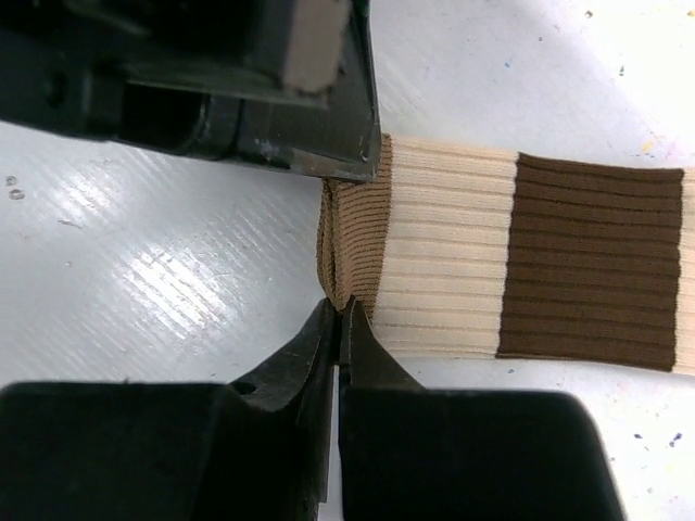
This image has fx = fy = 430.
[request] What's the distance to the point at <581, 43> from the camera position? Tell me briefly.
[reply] That's 16.6 centimetres.
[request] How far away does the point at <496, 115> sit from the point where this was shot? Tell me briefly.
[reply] I'd estimate 16.3 centimetres.
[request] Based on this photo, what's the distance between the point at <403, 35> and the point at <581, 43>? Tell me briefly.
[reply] Looks like 7.1 centimetres.
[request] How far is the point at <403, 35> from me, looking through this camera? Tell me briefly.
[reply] Close to 16.0 centimetres.
